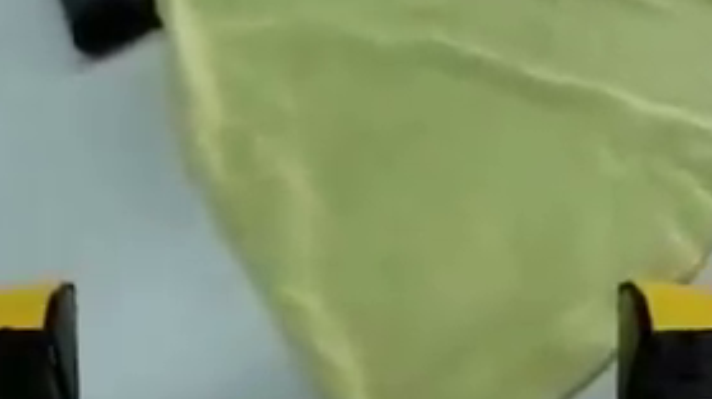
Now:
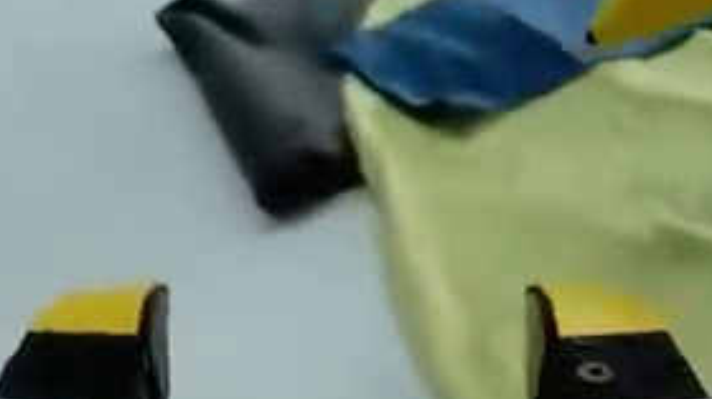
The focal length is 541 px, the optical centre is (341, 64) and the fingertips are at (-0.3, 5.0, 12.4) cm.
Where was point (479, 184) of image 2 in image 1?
[264, 22]
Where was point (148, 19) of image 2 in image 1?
out of view
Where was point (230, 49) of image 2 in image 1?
out of view
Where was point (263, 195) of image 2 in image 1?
[82, 42]
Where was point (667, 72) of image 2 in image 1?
out of view
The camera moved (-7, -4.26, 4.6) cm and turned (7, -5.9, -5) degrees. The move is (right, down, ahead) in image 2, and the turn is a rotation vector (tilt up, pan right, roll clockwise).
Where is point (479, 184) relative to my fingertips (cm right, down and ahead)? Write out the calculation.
Match in image 1: (264, 22)
Lens distortion: small
Corrected for the turn = (264, 22) rotated by (-7, 5.9, 5) degrees = (321, 84)
Parallax in x = 321 - 479 = -158 px
Pixels from centre = 321 - 341 = -20 px
Depth = (focal length * move right - pixels from centre * move ahead) / parallax = (541 * (-7) - (-20) * 4.6) / (-158) = (-3787 - (-92)) / (-158) = -3695 / (-158) = 23.4 cm
Right of the camera: about 6.2 cm
Down from the camera: about 5.4 cm
From the fingertips = (right, down, depth) - fingertips = (6.2, 5.4, 23.4) - (-0.3, 5.0, 12.4) = (6.5, 0.4, 11.0) cm
Would the fingertips close on that exact spot? no
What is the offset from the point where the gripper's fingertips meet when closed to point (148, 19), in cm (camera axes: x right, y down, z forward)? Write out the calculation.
Match in image 1: out of view, so can't triangulate
Depth: about 32.6 cm
Right of the camera: about -12.2 cm
Down from the camera: about -2.9 cm
From the fingertips = (right, down, depth) - fingertips = (-12.2, -2.9, 32.6) - (-0.3, 5.0, 12.4) = (-11.9, -7.9, 20.2) cm
Would the fingertips close on that exact spot? no
